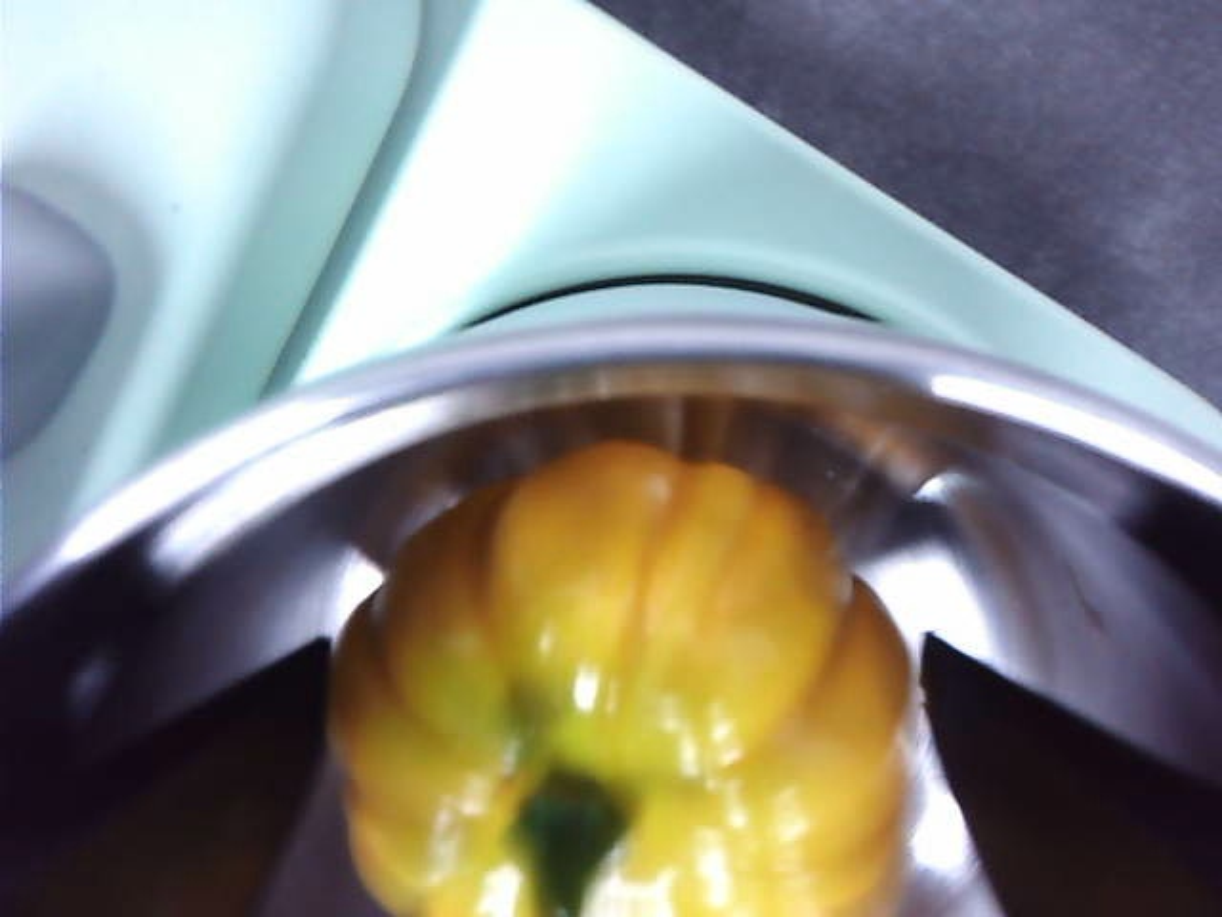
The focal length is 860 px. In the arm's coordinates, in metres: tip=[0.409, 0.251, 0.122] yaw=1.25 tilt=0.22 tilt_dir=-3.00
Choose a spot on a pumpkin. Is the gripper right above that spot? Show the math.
Pumpkin: at (631, 575)
Going straight down, the gripper lands at: (633, 662)
Offset right in the picture ≈ 0.002 m
Offset up in the picture ≈ 0.021 m
Picture right, in the arm's axes = (cos(yaw), sin(yaw)) = (cos(1.25), sin(1.25)) = (0.315, 0.949)
Picture up, in the arm's axes = (-sin(yaw), cos(yaw)) = (-0.949, 0.315)
Move = offset right × picture right + offset up × picture up = 0.002 × (0.315, 0.949) + 0.021 × (-0.949, 0.315) = (-0.019, 0.009) m
Target = tip + move = (0.409, 0.251) + (-0.019, 0.009) = (0.390, 0.260) m
Length of the move = √((-0.019)² + 0.009²) = 0.021 m
Lined up (within 0.02 m)? 0.021 ≥ 0.02, so no
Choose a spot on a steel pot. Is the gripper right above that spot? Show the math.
Steel pot: at (631, 352)
Going straight down, the gripper lands at: (633, 662)
Offset right in the picture ≈ -0.003 m
Offset up in the picture ≈ 0.043 m
Picture right, in the arm's axes = (cos(yaw), sin(yaw)) = (cos(1.25), sin(1.25)) = (0.315, 0.949)
Picture up, in the arm's axes = (-sin(yaw), cos(yaw)) = (-0.949, 0.315)
Move = offset right × picture right + offset up × picture up = -0.003 × (0.315, 0.949) + 0.043 × (-0.949, 0.315) = (-0.042, 0.011) m
Target = tip + move = (0.409, 0.251) + (-0.042, 0.011) = (0.367, 0.262) m
Length of the move = √((-0.042)² + 0.011²) = 0.043 m
Lined up (within 0.02 m)? 0.043 ≥ 0.02, so no
